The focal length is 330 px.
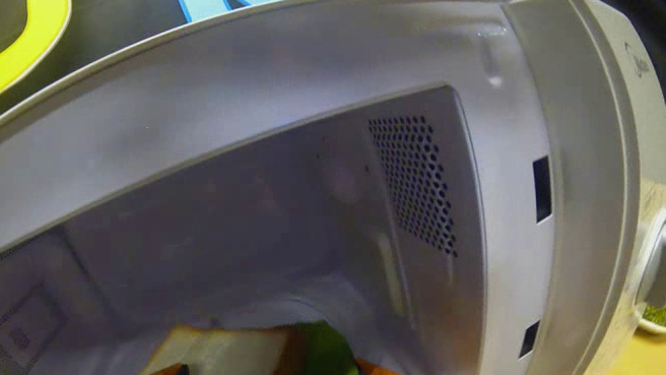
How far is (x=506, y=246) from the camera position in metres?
0.096

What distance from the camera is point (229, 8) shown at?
37.1 cm

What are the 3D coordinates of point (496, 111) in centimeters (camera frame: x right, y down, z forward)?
(4.9, -2.6, 8.6)

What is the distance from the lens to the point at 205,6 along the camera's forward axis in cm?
36.0

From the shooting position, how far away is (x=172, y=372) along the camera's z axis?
0.344ft

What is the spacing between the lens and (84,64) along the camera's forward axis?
30.7 cm

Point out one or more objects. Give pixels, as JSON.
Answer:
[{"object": "microwave oven", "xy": [317, 164]}]

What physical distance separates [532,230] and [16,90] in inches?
20.70

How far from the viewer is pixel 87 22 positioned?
0.989 ft

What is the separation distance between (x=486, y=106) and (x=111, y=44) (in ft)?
1.456

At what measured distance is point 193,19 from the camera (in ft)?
1.168

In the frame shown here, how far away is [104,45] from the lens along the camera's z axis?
1.032ft

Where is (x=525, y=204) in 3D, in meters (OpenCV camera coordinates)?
(0.065, 0.004, 0.096)
